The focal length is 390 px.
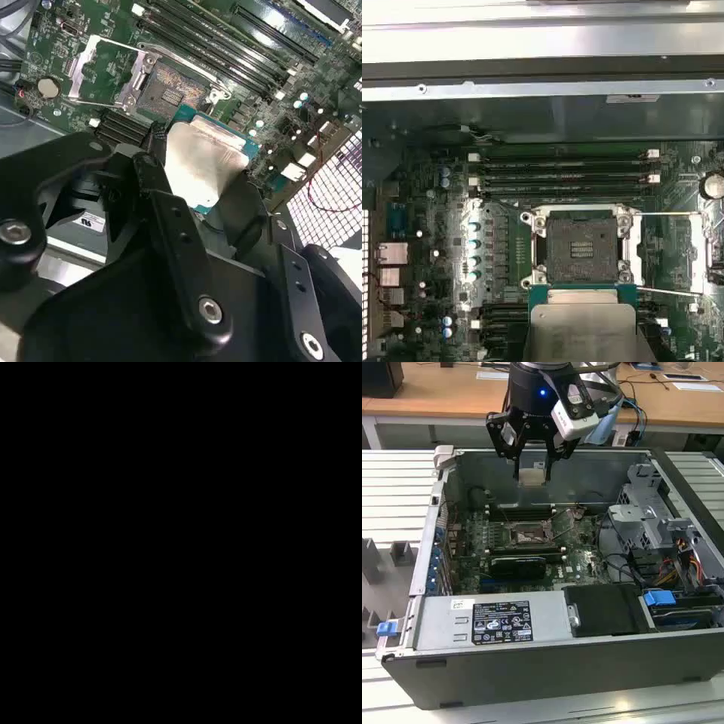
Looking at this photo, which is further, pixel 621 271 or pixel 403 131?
pixel 621 271

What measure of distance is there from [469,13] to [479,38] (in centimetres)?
1.5

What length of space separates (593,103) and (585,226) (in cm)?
12.4

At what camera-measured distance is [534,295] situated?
0.524 ft

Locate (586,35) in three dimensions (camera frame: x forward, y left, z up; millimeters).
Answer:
(188, -21, 71)

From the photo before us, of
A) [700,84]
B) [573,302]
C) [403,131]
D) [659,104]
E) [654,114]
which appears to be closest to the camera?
[573,302]

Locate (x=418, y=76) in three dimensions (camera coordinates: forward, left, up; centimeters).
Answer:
(18.9, 6.0, 5.0)

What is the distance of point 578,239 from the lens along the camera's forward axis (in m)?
0.320

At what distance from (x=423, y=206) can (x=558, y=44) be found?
0.665ft

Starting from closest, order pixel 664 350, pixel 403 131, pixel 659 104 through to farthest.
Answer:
pixel 664 350 → pixel 659 104 → pixel 403 131

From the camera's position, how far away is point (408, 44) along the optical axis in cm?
19.3

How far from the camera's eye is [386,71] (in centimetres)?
19.0

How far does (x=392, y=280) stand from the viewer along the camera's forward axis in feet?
0.989

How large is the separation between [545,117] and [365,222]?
0.521 ft

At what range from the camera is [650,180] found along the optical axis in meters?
0.308

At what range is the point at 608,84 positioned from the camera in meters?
0.183

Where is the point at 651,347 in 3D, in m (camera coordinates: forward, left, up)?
(0.132, -0.038, -0.059)

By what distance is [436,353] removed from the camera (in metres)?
0.321

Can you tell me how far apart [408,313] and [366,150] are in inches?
5.78

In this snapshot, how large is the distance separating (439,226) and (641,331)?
225 millimetres

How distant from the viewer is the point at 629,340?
0.153 meters

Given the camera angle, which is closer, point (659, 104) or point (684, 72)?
point (684, 72)

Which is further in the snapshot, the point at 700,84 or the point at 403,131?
the point at 403,131
